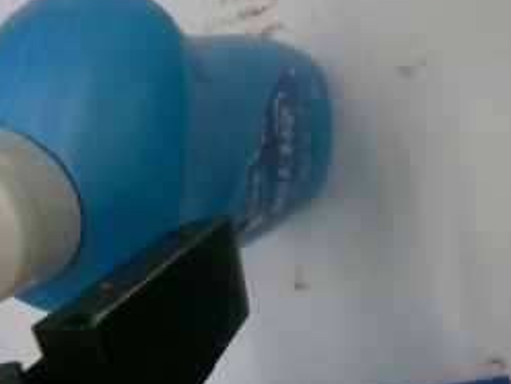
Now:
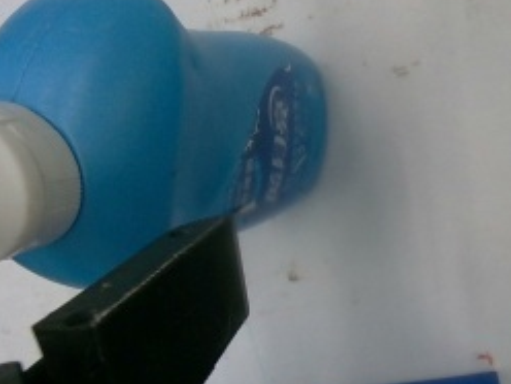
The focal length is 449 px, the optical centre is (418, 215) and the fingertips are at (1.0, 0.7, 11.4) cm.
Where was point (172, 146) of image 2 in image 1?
[176, 167]
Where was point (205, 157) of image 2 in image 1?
[211, 175]
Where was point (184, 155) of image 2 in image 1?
[189, 175]
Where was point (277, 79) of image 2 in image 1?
[281, 85]
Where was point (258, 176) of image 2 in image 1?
[265, 188]
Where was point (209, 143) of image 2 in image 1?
[215, 158]
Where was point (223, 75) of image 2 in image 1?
[227, 84]
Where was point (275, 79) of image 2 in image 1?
[279, 85]
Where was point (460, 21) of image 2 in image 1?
[468, 18]
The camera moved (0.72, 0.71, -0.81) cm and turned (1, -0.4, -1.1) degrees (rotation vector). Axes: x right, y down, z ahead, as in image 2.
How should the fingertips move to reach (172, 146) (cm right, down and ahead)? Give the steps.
Match in image 1: (176, 167)
Lens distortion: small
With the camera's turn undone = (176, 167) rotated by (-1, 0.4, 1.1) degrees = (181, 170)
Shift in y = 170 − 146 = 24 px
Pixels from centre = 170 − 215 = -45 px
Depth = (focal length × move down − pixels from centre × move ahead) / shift = (449 × 0.71 − (-45) × (-0.81)) / 24 = (318.79 − 36.45) / 24 = 282.34 / 24 = 11.8 cm
Right of the camera = (x − centre x) × depth / focal length = (172 − 418) × 11.8 / 449 = -6.5 cm
Down from the camera = (y − centre y) × depth / focal length = (146 − 215) × 11.8 / 449 = -1.8 cm
From the fingertips = (right, down, depth) − fingertips = (-6.5, -1.8, 11.8) − (1.0, 0.7, 11.4) = (-7.5, -2.5, 0.4) cm
Between the fingers? no
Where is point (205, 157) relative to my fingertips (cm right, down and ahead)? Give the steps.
Match in image 1: (211, 175)
Lens distortion: small
With the camera's turn undone = (211, 175) rotated by (-1, 0.4, 1.1) degrees = (216, 179)
Shift in y = 179 − 157 = 22 px
Pixels from centre = 179 − 215 = -36 px
Depth = (focal length × move down − pixels from centre × move ahead) / shift = (449 × 0.71 − (-36) × (-0.81)) / 22 = (318.79 − 29.16) / 22 = 289.63 / 22 = 13.2 cm
Right of the camera = (x − centre x) × depth / focal length = (205 − 418) × 13.2 / 449 = -6.3 cm
Down from the camera = (y − centre y) × depth / focal length = (157 − 215) × 13.2 / 449 = -1.7 cm
From the fingertips = (right, down, depth) − fingertips = (-6.3, -1.7, 13.2) − (1.0, 0.7, 11.4) = (-7.3, -2.4, 1.8) cm
Between the fingers? no
